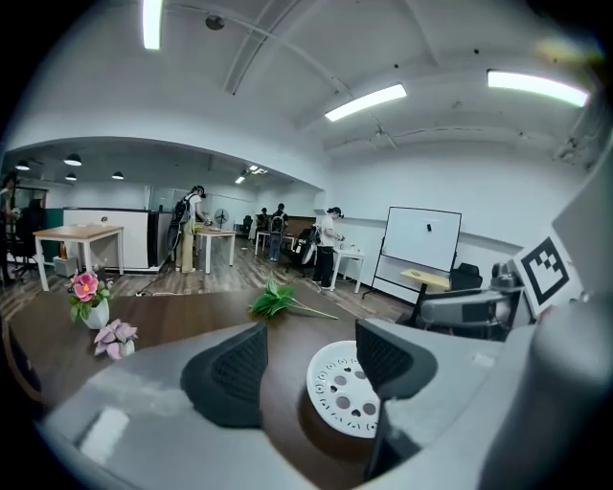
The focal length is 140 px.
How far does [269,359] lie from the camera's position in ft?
0.875

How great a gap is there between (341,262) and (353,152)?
2646 millimetres

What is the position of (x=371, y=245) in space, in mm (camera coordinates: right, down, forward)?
(1203, -103, 2784)

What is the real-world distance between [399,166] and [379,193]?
0.664m

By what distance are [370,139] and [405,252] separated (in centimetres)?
218.5

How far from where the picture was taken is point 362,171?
9.296 feet

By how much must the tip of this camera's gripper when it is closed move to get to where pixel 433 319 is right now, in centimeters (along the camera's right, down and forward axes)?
(13.4, 2.7, 1.9)

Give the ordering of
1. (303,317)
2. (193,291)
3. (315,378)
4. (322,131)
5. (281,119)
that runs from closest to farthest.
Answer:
(315,378)
(303,317)
(193,291)
(281,119)
(322,131)

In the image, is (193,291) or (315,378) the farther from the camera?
(193,291)

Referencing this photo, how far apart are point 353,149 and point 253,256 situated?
150.27 inches

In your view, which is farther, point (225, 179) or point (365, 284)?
point (225, 179)

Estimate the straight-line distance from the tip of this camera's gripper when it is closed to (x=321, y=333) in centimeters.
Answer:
33.5

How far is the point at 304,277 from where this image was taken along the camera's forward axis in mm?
3013

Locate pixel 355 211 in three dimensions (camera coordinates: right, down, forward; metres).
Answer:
(0.962, -0.857, 2.989)

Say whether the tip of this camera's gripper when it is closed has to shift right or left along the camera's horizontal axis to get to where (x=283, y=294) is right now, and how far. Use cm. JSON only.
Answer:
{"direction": "left", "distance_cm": 9.9}

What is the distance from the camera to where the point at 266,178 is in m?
5.402

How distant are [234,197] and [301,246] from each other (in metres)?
3.817

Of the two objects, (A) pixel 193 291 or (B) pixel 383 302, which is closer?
(A) pixel 193 291

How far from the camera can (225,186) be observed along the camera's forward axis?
4.986 m

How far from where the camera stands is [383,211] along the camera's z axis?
8.317ft

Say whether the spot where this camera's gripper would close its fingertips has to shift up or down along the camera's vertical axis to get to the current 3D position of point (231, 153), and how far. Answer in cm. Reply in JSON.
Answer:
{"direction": "up", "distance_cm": 174.0}

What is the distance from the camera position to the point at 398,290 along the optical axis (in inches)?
91.41

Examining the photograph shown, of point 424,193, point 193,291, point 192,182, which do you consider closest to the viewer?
point 193,291

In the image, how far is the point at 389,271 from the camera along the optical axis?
2465 mm

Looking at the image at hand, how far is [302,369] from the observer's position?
0.254m

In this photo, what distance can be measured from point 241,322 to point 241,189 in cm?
614.0

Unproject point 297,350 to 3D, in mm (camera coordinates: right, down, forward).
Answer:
(-34, 243, 309)
